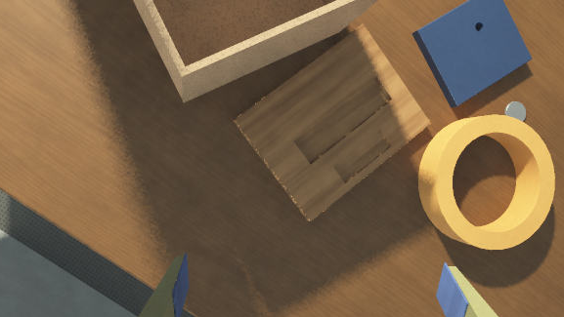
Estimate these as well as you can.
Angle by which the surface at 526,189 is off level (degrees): 90
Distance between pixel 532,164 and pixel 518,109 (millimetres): 48
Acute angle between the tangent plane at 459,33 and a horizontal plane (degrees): 0
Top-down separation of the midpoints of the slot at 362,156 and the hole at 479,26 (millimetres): 142
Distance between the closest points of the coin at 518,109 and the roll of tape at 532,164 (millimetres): 5
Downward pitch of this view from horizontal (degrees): 77
